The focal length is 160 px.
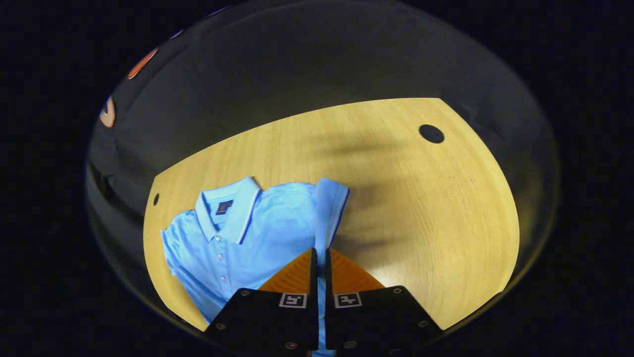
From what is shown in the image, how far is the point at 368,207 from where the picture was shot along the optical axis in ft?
0.668

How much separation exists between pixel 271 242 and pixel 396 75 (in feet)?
1.360

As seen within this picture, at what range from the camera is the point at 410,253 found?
6.15 inches

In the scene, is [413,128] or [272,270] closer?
[272,270]

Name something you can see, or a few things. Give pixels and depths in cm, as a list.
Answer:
- round dark cap [431, 133]: 23.3 cm
- light blue sleeve [326, 208]: 15.6 cm
- shirt [238, 248]: 21.9 cm
- wooden table [421, 208]: 18.1 cm

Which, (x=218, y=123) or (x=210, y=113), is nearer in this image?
(x=210, y=113)

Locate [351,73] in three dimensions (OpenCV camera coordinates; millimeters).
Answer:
(62, -227, 224)

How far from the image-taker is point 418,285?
0.426 ft

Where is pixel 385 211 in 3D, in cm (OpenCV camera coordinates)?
(8.9, 4.4, 19.3)

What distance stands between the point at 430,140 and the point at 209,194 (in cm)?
45.8

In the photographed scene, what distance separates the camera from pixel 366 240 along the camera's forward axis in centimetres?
18.2

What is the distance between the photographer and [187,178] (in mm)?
333

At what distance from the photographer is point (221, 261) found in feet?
0.686

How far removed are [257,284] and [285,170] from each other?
0.725ft

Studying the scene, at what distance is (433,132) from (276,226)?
1.113 feet

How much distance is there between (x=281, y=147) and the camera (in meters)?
0.298

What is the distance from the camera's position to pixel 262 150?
0.305 meters

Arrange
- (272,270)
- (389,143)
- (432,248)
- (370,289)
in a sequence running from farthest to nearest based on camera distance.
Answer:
1. (389,143)
2. (272,270)
3. (432,248)
4. (370,289)
